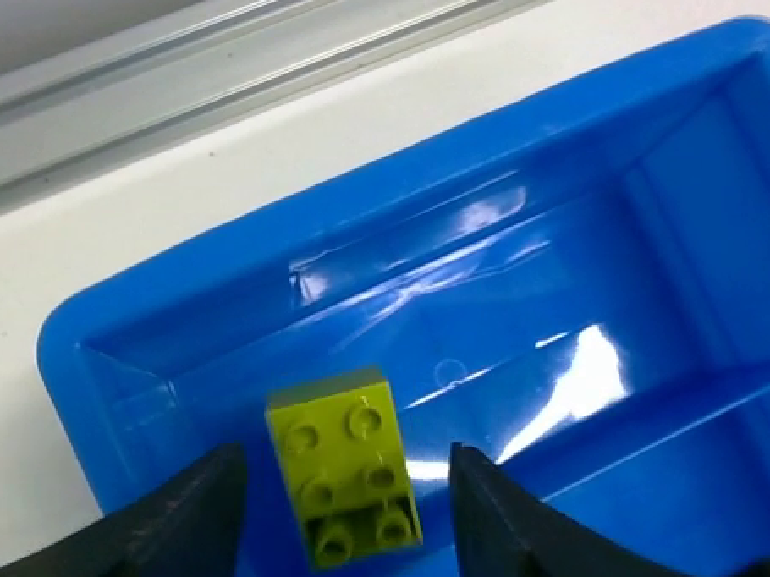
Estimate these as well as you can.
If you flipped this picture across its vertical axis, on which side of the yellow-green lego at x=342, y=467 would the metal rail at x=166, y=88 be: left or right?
right
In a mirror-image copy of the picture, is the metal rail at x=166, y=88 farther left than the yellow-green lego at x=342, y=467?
no
